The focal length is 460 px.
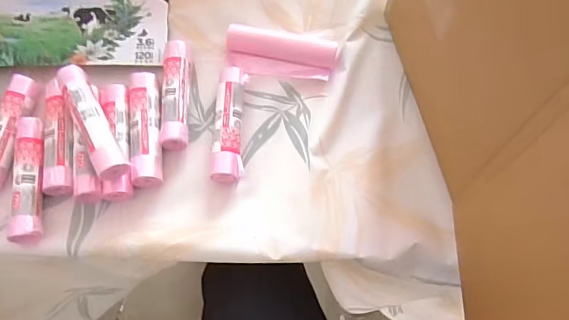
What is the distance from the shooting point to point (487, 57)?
0.340 metres

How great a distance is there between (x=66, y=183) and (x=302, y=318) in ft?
0.831

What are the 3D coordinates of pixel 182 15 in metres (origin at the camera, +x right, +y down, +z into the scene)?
(-0.118, -0.166, 0.533)

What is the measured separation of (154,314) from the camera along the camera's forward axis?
0.853 m

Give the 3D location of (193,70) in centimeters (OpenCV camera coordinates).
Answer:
(-10.0, -9.8, 50.4)

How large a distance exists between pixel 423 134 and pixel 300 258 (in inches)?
7.06

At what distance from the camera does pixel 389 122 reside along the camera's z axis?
48.2 centimetres

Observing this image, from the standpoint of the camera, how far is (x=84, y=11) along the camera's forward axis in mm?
520

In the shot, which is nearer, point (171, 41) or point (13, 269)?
point (171, 41)

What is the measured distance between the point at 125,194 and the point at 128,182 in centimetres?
1.2

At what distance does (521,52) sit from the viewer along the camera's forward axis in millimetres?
298

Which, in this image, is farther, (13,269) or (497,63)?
(13,269)

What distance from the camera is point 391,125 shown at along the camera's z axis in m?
0.480

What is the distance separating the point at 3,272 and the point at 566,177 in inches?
23.33

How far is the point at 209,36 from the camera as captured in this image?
0.527 meters

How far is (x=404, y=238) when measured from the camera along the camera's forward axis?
42.4 cm

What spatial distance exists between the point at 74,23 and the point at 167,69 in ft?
0.414

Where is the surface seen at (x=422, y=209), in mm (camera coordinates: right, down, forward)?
(131, 47, 440)

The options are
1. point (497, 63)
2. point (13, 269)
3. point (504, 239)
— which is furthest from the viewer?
point (13, 269)

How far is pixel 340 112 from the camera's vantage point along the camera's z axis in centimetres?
48.6

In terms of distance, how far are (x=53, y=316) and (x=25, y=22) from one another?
1.483 ft

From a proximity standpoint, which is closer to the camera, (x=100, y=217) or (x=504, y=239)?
(x=504, y=239)

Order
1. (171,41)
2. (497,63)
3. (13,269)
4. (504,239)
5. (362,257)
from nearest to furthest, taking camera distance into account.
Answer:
1. (497,63)
2. (504,239)
3. (362,257)
4. (171,41)
5. (13,269)
